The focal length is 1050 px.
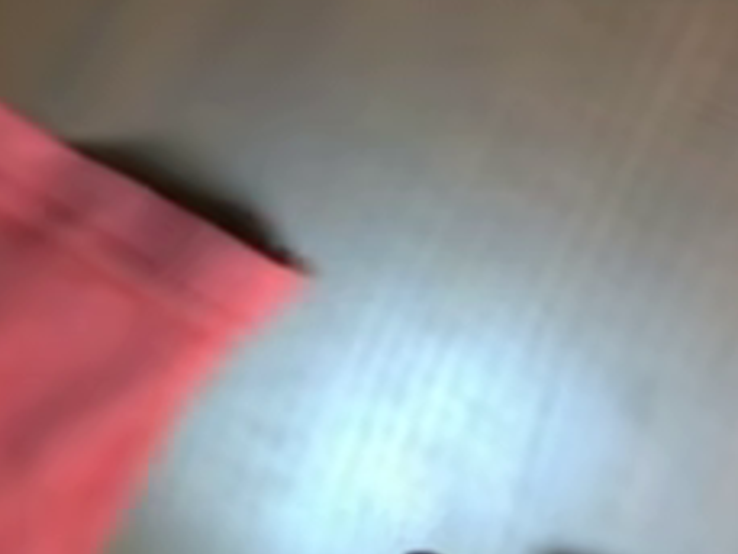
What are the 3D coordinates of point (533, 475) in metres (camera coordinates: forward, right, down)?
(0.266, 0.038, 0.047)

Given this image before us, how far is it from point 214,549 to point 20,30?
0.12m

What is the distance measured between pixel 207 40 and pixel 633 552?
0.547ft

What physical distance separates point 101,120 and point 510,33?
3.53 inches

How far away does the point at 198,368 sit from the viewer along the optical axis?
23.0 cm

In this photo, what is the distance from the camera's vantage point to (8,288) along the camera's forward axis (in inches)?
8.28

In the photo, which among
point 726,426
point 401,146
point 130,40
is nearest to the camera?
point 130,40

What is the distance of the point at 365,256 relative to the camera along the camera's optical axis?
0.24 meters

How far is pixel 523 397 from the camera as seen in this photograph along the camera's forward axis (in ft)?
0.85

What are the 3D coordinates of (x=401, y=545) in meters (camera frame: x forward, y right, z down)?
(0.259, 0.007, 0.064)

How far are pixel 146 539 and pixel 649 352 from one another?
126mm

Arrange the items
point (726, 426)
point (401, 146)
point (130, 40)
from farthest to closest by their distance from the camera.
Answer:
point (726, 426), point (401, 146), point (130, 40)

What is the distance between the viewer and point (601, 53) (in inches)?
9.55

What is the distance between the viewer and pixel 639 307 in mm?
263

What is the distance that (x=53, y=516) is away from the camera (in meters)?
0.23

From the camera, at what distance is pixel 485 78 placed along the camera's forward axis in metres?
0.23

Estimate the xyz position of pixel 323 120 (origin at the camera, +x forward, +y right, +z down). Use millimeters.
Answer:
(225, -10, -33)

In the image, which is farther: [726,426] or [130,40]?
[726,426]

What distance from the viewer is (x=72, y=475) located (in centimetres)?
22.6

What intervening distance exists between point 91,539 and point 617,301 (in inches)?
5.25

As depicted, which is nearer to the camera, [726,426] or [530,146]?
[530,146]

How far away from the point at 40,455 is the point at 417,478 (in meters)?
0.09
